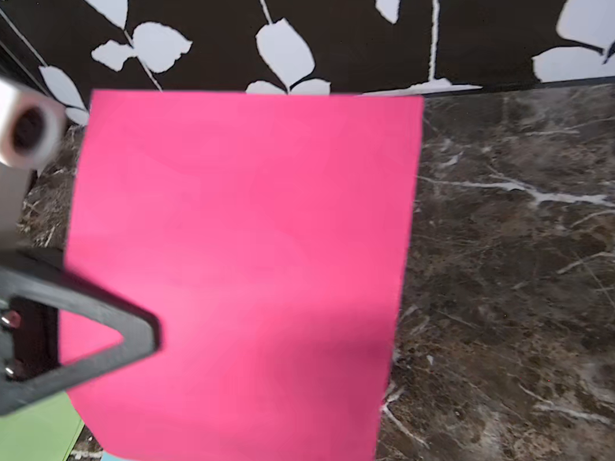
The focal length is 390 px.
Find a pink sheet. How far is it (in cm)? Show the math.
Position in the image: (241, 216)
Edges: (67, 267), (397, 311)
Span in the image = √((397 - 67)² + (311 - 267)²) = 333 px
True span ≈ 13.9 cm
Depth = focal length · true span / span in the image = 390 · 13.9 / 333 = 16.3 cm
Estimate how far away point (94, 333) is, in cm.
16.5
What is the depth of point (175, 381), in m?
0.159
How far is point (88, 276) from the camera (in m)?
0.169
